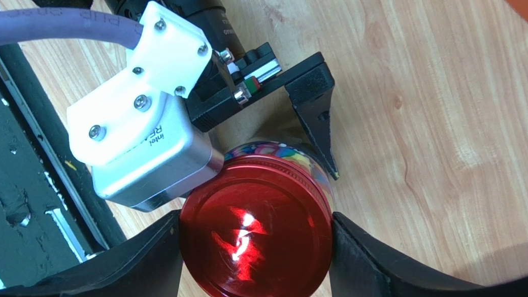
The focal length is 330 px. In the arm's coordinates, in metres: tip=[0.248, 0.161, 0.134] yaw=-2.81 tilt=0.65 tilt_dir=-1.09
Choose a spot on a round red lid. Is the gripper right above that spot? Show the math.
Round red lid: at (257, 248)
Going straight down, the gripper lands at: (251, 219)
Offset right in the image ~ 0.005 m
Offset up in the image ~ -0.004 m
Image right, in the arm's axes = (cos(yaw), sin(yaw)) = (cos(-2.81), sin(-2.81)) = (-0.946, -0.326)
Image up, in the arm's axes = (-sin(yaw), cos(yaw)) = (0.326, -0.946)
Move = offset right * image right + offset up * image up = 0.005 * (-0.946, -0.326) + (-0.004) * (0.326, -0.946) = (-0.006, 0.002) m
Goal = tip + move = (0.248, 0.161) + (-0.006, 0.002) = (0.242, 0.163) m
Length of the move = sqrt((-0.006)**2 + 0.002**2) = 0.006 m
Lined up (within 0.02 m)? 0.006 < 0.02, so yes
